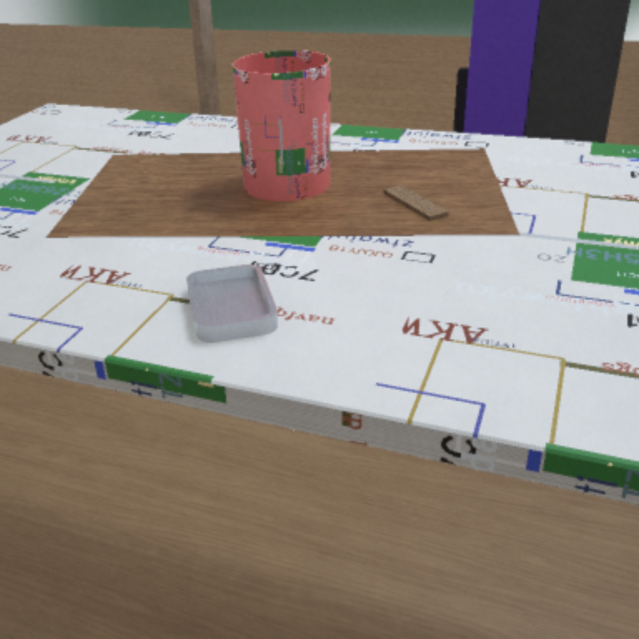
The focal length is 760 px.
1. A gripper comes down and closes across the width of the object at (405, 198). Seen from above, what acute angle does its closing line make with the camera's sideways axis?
approx. 28 degrees
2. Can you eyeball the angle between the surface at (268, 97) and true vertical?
approx. 1 degree
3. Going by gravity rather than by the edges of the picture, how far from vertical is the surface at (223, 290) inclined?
approx. 90 degrees
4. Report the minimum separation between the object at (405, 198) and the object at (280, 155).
approx. 6.2 cm
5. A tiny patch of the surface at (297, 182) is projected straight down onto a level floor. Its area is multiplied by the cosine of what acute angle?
approx. 89 degrees
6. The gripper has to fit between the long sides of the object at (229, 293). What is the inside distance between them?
approx. 5.4 cm
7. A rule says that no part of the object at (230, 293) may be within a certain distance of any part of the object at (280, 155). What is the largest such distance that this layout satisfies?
approx. 17.0 cm
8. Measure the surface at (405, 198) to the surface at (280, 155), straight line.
approx. 13.5 cm
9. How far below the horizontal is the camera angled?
approx. 32 degrees
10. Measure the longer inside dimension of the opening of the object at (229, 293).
approx. 8.3 cm
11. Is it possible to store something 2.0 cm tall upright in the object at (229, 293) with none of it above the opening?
no
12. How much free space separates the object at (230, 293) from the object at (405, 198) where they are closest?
approx. 19.4 cm
